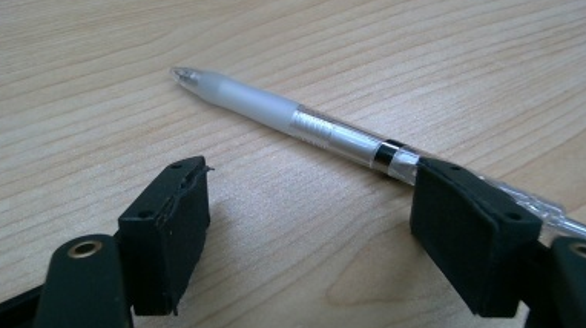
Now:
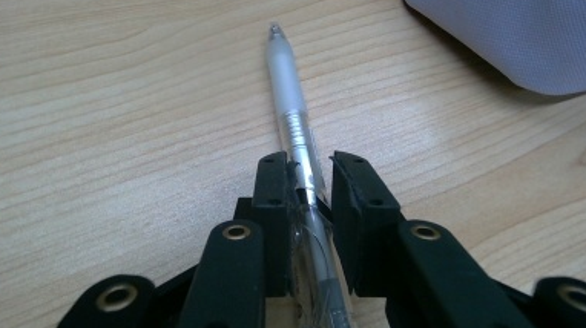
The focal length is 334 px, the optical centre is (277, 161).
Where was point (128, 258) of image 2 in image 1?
hidden
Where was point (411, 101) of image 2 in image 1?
[452, 88]
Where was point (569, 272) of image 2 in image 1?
out of view
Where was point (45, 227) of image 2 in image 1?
hidden
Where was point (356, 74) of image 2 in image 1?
[392, 64]
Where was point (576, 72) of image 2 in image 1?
out of view
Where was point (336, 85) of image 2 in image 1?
[373, 76]
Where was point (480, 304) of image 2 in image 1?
on the gripper
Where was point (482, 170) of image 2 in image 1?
[535, 153]
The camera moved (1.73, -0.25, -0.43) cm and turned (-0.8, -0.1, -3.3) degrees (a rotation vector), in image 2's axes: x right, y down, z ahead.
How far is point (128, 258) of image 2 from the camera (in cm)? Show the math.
Same point in image 1: hidden, so can't triangulate
Estimated depth ≈ 10.5 cm
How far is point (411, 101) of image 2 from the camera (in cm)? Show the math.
Same point in image 1: (452, 88)
Lens distortion: small
Corrected for the turn = (452, 88) rotated by (0.8, 0.1, 3.3) degrees = (457, 93)
Shift in x = 457 - 411 = 46 px
Pixels from centre = 457 - 277 = 180 px
Depth = (focal length × move right - pixels from centre × move ahead) / shift = (334 × 1.73 - 180 × (-0.43)) / 46 = (577.82 - (-77.4)) / 46 = 655.22 / 46 = 14.2 cm
